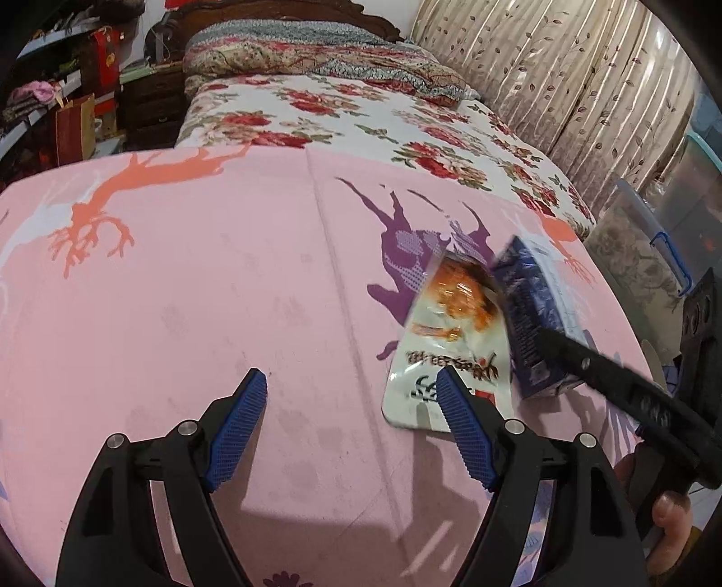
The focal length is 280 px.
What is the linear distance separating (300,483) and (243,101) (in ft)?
2.631

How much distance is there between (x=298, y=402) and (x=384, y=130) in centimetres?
67.8

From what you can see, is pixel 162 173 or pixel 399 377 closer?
pixel 399 377

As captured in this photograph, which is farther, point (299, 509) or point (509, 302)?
point (509, 302)

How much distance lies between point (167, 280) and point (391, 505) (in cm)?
18.0

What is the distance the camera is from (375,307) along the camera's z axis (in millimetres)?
177

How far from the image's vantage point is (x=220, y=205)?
0.197m

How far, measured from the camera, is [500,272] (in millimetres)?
205

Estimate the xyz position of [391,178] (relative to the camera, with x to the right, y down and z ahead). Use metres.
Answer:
(0.045, -0.149, 0.306)

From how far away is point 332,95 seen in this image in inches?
28.41

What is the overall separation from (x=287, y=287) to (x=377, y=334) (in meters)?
0.062

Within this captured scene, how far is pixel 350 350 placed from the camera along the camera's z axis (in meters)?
0.154

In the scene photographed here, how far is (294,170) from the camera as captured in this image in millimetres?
255

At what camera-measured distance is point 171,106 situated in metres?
0.981

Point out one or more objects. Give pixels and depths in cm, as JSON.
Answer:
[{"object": "floral bed cover", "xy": [361, 122], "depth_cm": 59.6}]

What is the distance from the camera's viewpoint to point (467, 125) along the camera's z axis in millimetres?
972

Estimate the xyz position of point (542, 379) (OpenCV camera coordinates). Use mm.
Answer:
(128, 52, 151)

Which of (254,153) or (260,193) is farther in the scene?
(254,153)
